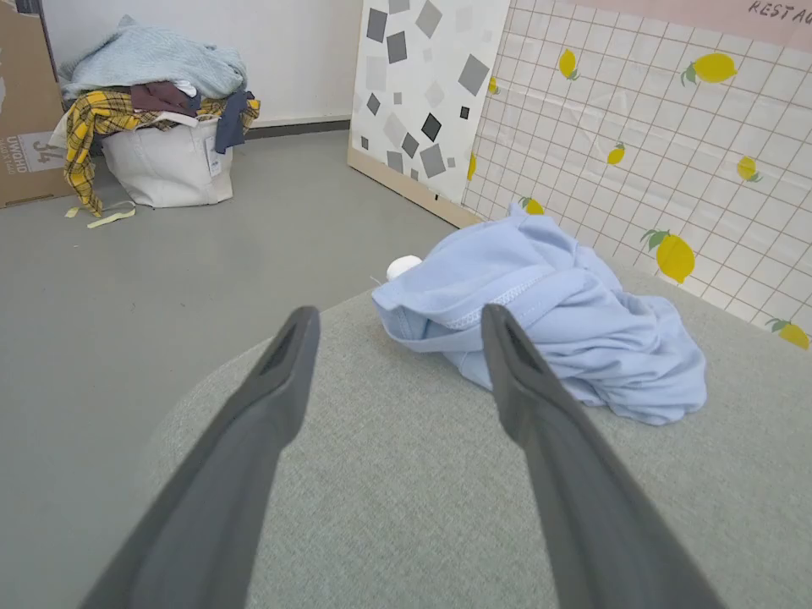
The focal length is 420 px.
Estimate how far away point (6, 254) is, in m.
0.977
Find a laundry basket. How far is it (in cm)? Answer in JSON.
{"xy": [167, 161], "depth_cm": 112.9}
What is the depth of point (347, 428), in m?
0.264
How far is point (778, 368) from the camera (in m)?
0.353
